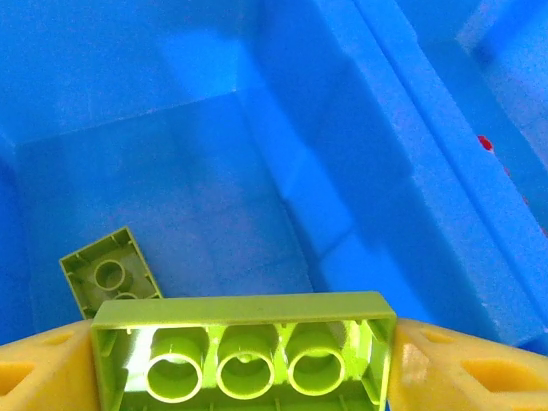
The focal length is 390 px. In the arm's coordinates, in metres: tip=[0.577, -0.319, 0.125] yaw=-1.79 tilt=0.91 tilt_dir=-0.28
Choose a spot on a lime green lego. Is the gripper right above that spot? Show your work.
Lime green lego: at (243, 352)
Going straight down, the gripper lands at: (245, 341)
Offset right in the picture ≈ -0.001 m
Offset up in the picture ≈ -0.003 m
Picture right, in the arm's axes = (cos(yaw), sin(yaw)) = (cos(-1.79), sin(-1.79)) = (-0.217, -0.976)
Picture up, in the arm's axes = (-sin(yaw), cos(yaw)) = (0.976, -0.217)
Move = offset right × picture right + offset up × picture up = -0.001 × (-0.217, -0.976) + (-0.003) × (0.976, -0.217) = (-0.003, 0.002) m
Goal = tip + move = (0.577, -0.319) + (-0.003, 0.002) = (0.574, -0.317) m
Distance to move = √((-0.003)² + 0.002²) = 0.004 m
Lined up (within 0.02 m)? 0.004 < 0.02, so yes
